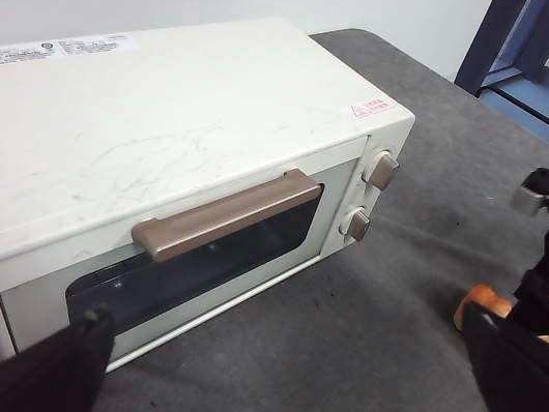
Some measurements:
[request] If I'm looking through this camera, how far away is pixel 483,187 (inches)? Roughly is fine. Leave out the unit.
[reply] 29
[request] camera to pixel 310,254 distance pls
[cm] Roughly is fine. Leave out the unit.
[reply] 50
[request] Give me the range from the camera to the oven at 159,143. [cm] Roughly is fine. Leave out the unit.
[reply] 33
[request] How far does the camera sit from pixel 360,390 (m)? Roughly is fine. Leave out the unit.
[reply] 0.45
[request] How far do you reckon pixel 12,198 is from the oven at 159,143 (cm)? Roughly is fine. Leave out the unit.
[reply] 10
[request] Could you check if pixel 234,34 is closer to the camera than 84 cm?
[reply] Yes.
